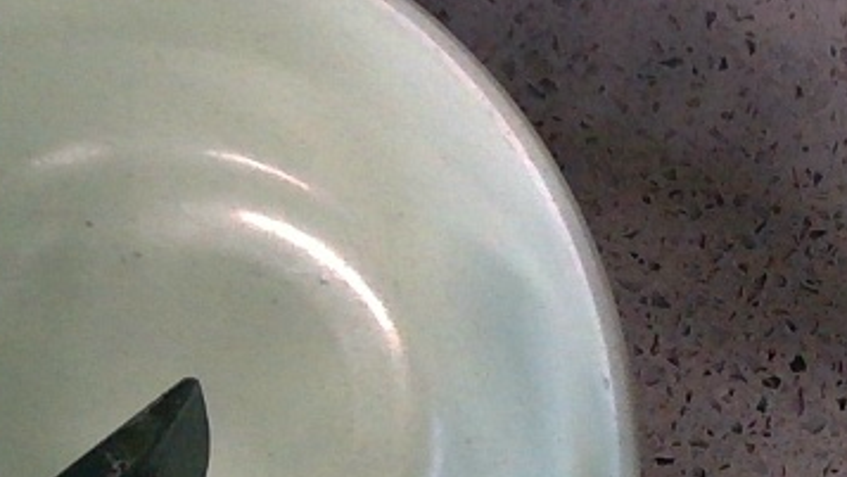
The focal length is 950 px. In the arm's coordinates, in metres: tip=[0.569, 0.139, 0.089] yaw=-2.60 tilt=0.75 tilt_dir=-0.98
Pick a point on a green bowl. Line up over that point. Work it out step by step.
Green bowl: at (81, 145)
Going straight down, the gripper lands at: (570, 406)
Gap right in the image ≈ -0.075 m
Gap up in the image ≈ 0.038 m
Image right, in the arm's axes = (cos(yaw), sin(yaw)) = (cos(-2.60), sin(-2.60)) = (-0.857, -0.516)
Image up, in the arm's axes = (-sin(yaw), cos(yaw)) = (0.516, -0.857)
Move = gap right × image right + gap up × image up = -0.075 × (-0.857, -0.516) + 0.038 × (0.516, -0.857) = (0.084, 0.006) m
Goal = tip + move = (0.569, 0.139) + (0.084, 0.006) = (0.653, 0.145) m
Distance to move = √(0.084² + 0.006²) = 0.084 m
Lined up to begin with (within 0.02 m)? 0.084 ≥ 0.02, so no
